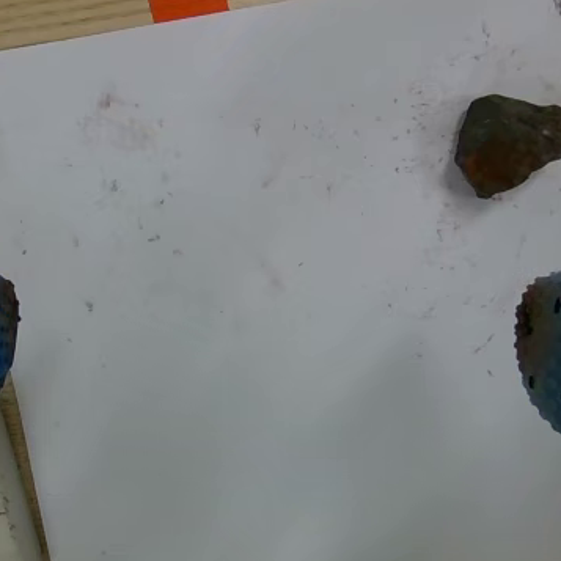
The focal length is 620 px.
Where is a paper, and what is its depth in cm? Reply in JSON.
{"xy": [305, 388], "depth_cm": 18.2}
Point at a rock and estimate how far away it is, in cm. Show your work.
Pixel: (513, 143)
Edges: (488, 96), (536, 170)
Size in the image = sqrt((536 - 488)^2 + (170 - 96)^2) = 88 px
Physical size ≈ 2.2 cm
Distance = focal length * physical size / size in the image = 620 * 2.2 / 88 = 15.5 cm
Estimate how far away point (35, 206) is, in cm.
17.5
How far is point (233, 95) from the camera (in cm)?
16.7
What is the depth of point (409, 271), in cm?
17.5
